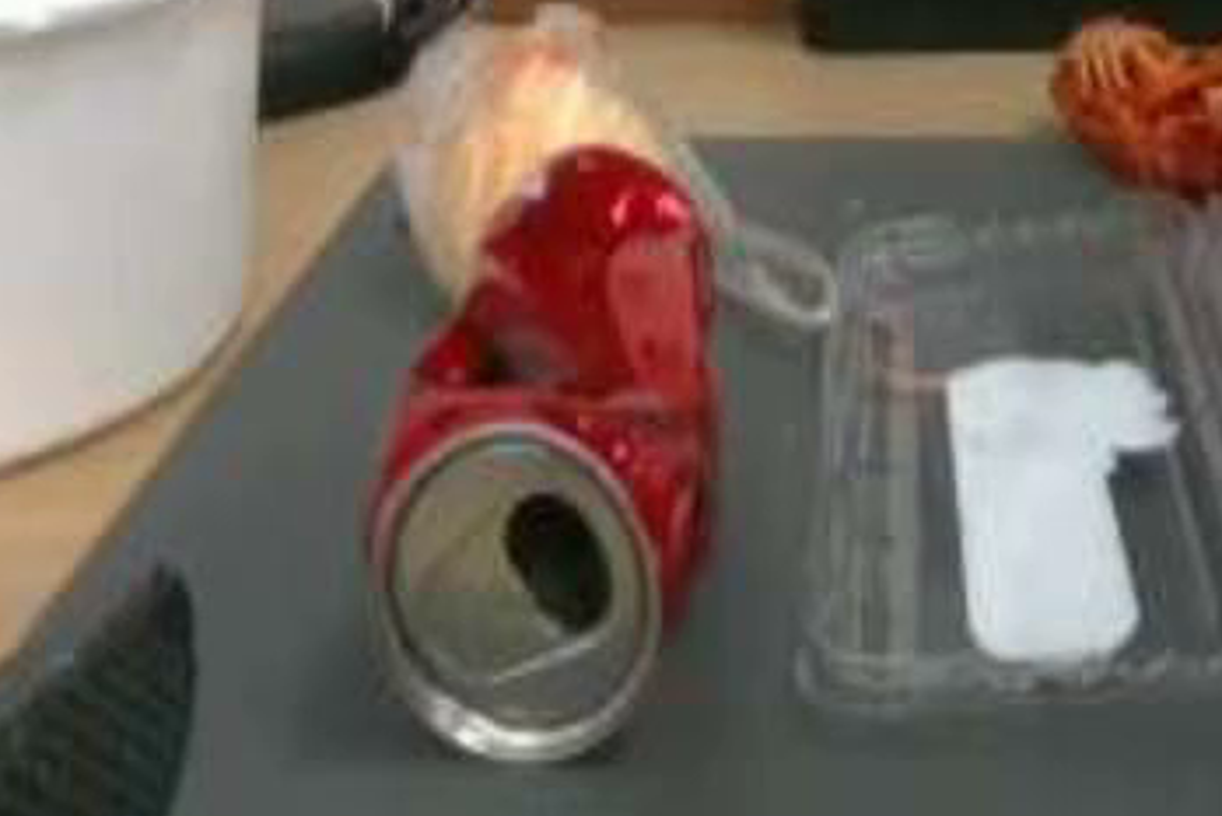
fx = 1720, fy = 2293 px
Looking at this picture, how long is the crushed red can at column 540, row 506? Give it in centimetres. -> Approx. 13.4cm.
How broad is the crushed red can at column 540, row 506? Give it in centimetres. -> Approx. 6.1cm.
